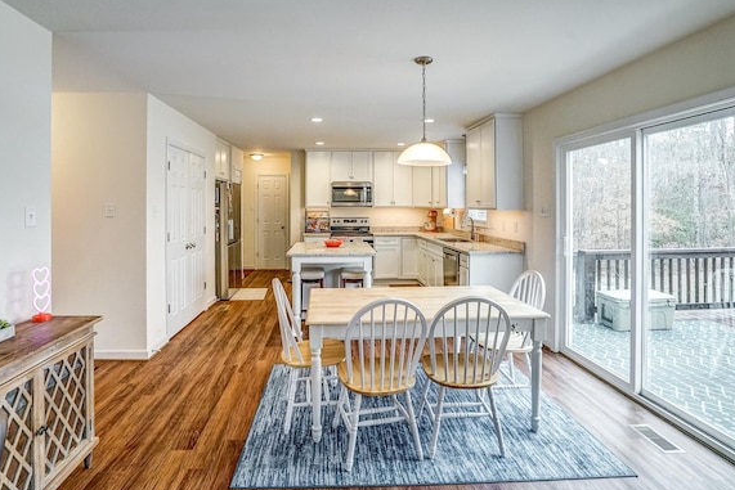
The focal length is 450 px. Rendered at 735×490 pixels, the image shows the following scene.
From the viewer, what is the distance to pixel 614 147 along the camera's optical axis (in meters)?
3.48

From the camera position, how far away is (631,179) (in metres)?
3.26

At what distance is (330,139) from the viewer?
6598mm

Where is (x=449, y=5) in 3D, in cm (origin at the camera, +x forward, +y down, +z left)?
(229, -122, -42)

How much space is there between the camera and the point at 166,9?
2294 mm

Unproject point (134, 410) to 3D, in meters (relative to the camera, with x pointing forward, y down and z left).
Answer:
(2.94, 1.11, 1.56)

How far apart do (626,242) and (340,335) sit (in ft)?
7.62

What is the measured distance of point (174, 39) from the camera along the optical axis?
2.70 m

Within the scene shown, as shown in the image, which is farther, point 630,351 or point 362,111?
point 362,111

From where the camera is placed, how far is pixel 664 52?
113 inches

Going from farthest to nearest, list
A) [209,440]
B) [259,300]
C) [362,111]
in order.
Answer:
1. [259,300]
2. [362,111]
3. [209,440]

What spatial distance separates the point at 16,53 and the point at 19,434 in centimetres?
189

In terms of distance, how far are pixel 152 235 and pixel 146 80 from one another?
1363mm

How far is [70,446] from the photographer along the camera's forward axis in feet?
6.85

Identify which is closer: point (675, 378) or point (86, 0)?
point (86, 0)

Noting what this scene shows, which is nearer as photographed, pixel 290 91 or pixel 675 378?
pixel 675 378

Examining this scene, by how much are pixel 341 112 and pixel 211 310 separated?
311 cm

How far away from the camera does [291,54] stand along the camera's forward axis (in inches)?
117

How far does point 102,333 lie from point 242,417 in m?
1.96

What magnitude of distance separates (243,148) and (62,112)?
3783mm

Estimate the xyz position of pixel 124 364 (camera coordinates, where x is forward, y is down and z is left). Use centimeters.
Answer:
(384, 104, 212)

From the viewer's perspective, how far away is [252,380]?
349 centimetres

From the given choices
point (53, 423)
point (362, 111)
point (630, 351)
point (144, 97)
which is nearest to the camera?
point (53, 423)
